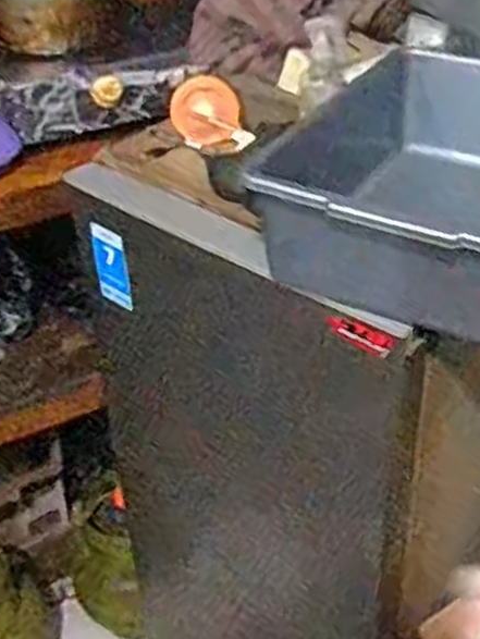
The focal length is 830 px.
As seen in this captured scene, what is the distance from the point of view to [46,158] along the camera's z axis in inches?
54.54

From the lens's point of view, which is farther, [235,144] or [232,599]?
[232,599]

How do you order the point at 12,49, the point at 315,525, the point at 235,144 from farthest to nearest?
the point at 315,525 > the point at 12,49 > the point at 235,144

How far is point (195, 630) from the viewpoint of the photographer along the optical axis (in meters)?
1.631

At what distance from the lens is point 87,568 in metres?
1.661

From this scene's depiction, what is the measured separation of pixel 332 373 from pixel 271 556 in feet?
1.199

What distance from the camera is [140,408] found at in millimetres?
1659

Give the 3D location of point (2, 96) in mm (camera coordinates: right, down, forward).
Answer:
(-378, -356, 1331)

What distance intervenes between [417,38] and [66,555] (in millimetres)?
1161

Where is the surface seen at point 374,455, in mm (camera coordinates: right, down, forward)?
(249, 250, 1529)

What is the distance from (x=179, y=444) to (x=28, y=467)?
293mm

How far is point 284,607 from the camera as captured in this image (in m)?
1.553

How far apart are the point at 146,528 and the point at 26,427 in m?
0.311

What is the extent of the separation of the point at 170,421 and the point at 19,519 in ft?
1.113

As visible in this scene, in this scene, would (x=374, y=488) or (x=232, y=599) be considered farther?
(x=232, y=599)

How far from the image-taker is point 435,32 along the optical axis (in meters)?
1.081

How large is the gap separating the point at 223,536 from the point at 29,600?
15.05 inches

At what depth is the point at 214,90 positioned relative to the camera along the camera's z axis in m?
1.035

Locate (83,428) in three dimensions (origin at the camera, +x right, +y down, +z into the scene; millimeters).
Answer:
(-305, 212, 1644)

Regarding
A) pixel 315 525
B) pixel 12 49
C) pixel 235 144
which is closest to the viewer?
pixel 235 144

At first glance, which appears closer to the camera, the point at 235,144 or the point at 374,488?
the point at 235,144

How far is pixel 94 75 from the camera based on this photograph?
1.430 m

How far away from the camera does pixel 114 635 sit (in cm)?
165.3
